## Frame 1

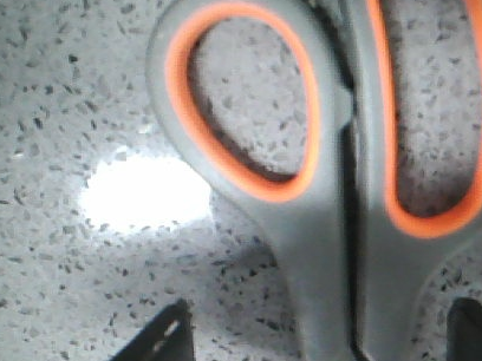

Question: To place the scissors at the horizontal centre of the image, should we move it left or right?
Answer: left

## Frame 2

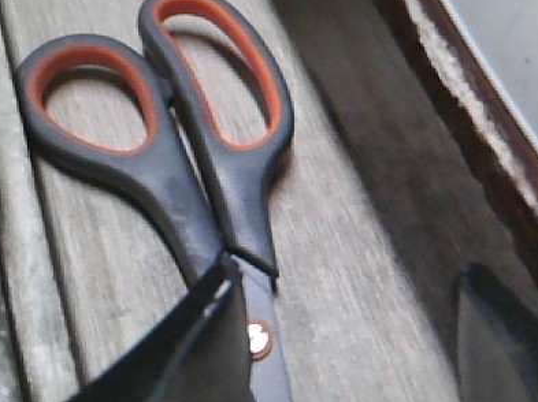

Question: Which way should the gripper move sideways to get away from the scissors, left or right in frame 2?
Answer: right

